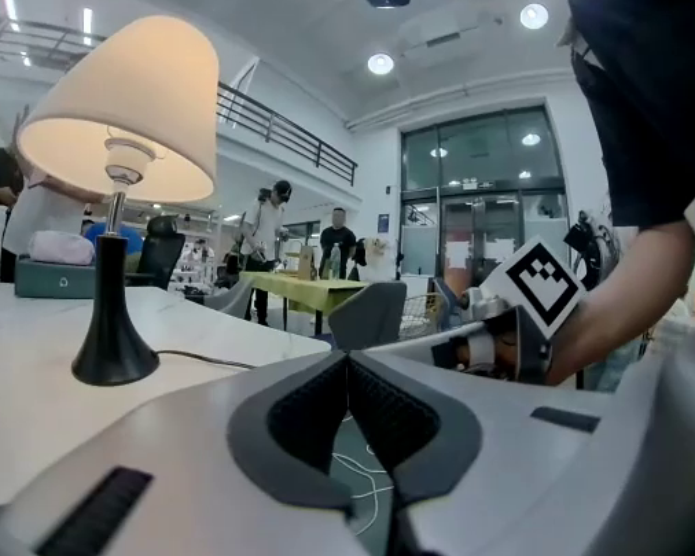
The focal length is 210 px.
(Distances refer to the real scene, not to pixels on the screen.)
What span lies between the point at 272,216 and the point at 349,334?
5.260 feet

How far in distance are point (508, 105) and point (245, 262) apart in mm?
5660

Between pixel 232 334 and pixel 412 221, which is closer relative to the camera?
pixel 232 334

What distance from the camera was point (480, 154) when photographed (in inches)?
137.47

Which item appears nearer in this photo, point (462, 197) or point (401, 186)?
point (462, 197)

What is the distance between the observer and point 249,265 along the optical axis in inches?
81.17

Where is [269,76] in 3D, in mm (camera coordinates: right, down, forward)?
(-1535, -3906, 2805)

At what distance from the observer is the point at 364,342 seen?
929mm

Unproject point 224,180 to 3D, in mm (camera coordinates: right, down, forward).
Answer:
(-2301, -1770, 3255)

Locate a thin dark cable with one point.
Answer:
(217, 361)

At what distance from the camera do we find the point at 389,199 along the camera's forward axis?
4.485 metres

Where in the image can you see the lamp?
(127, 107)

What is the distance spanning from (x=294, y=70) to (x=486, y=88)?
13.325 ft

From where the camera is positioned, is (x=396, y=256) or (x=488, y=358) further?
(x=396, y=256)

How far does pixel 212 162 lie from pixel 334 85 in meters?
5.674

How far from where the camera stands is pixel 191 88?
10.8 cm

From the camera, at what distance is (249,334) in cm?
32.1

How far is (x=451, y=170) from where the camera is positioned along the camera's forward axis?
388.4cm

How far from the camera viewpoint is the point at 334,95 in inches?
154.28
